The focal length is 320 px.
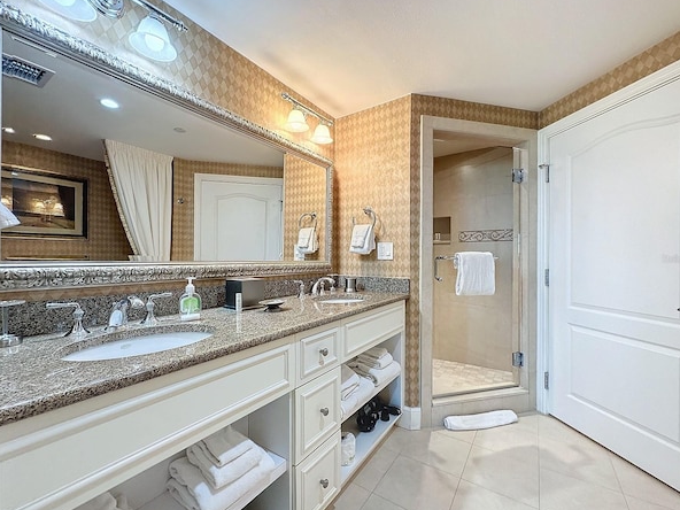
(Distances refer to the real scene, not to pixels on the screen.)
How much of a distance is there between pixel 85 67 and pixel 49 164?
0.37 meters

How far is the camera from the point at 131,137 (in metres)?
1.27

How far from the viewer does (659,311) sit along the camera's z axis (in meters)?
1.59

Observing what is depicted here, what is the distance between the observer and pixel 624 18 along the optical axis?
1.44m

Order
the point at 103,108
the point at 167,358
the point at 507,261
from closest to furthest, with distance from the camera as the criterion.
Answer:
the point at 167,358
the point at 103,108
the point at 507,261

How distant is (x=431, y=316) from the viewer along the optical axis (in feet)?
6.95

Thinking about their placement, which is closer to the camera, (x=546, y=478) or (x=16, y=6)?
(x=16, y=6)

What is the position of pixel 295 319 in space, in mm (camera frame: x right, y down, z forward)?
(-174, 256, 1236)

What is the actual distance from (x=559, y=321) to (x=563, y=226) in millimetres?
638

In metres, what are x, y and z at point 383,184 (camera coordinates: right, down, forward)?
(0.30, -0.49, 2.19)

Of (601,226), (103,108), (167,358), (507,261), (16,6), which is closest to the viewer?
(167,358)

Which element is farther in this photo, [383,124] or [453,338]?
[453,338]

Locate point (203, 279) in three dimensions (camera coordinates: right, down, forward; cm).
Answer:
(-64, 12, 149)

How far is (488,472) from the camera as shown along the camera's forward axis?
1.63m

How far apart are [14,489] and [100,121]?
1.16m

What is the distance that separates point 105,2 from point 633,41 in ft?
7.73

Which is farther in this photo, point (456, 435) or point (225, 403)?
point (456, 435)

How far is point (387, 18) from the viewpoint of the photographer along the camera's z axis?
1.44 meters

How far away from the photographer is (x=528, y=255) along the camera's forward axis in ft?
7.47

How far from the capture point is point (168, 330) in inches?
44.2

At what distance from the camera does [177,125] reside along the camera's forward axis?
141 centimetres

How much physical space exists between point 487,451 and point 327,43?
2.39 m

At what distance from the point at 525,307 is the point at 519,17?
1.76 m
